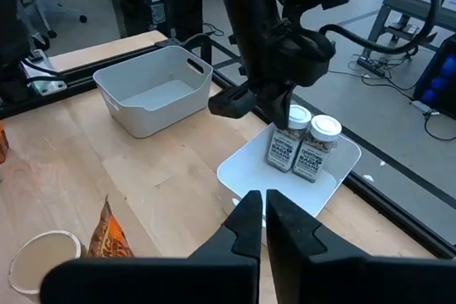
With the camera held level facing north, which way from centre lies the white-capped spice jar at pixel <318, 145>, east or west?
east
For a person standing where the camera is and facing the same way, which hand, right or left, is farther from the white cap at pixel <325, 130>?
left
